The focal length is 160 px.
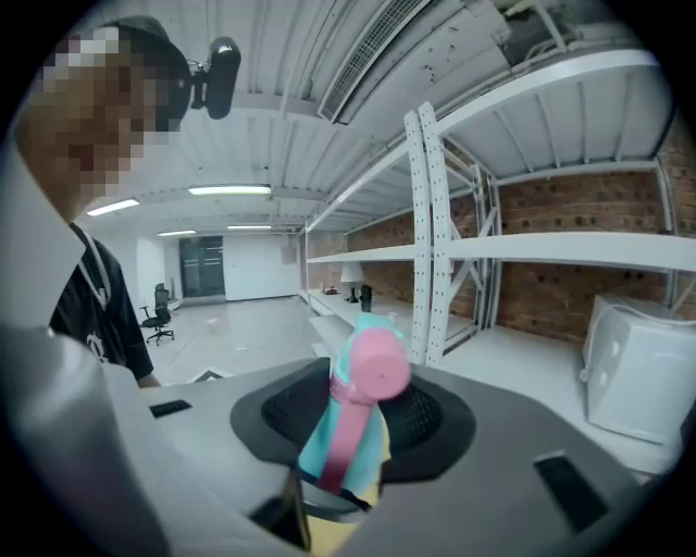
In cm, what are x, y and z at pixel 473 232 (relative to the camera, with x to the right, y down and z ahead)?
(79.4, -31.5, 90.7)

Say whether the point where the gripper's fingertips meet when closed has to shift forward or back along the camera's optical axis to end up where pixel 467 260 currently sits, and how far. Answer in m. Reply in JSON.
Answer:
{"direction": "forward", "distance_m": 0.468}

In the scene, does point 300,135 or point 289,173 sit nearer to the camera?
point 300,135

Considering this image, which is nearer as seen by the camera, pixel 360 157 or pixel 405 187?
pixel 405 187

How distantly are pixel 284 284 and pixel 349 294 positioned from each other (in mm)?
5764

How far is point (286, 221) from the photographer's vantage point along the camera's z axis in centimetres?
495.5

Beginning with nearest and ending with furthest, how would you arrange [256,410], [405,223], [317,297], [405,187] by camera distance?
[256,410], [405,187], [405,223], [317,297]

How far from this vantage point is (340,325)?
2.120 m

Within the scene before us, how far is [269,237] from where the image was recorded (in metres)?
6.109

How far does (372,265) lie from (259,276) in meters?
5.646

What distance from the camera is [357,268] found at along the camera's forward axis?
147.8 centimetres

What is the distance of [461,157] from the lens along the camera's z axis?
2.896 feet

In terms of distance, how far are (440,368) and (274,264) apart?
22.603 ft

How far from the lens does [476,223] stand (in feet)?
2.866

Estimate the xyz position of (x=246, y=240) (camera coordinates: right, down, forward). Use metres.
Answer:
(-4.115, -1.540, 5.668)

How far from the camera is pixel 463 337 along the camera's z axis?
731 mm

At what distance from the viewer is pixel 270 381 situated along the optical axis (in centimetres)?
6.9

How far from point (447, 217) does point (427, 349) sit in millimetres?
477

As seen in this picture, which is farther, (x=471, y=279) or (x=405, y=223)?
(x=405, y=223)

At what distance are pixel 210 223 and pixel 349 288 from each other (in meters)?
5.106

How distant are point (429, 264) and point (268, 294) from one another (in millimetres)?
6907

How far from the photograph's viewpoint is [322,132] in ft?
4.975

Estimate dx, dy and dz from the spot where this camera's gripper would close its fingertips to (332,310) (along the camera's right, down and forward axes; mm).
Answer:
(-168, 215, 1329)

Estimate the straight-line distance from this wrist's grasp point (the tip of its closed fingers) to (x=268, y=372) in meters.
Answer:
0.049

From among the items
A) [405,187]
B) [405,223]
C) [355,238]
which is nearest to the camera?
[405,187]

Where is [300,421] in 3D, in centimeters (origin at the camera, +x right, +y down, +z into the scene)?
(-2.9, 8.1, 7.5)

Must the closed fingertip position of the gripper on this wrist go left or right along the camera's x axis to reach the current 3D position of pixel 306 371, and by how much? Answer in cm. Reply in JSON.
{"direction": "left", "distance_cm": 2.1}
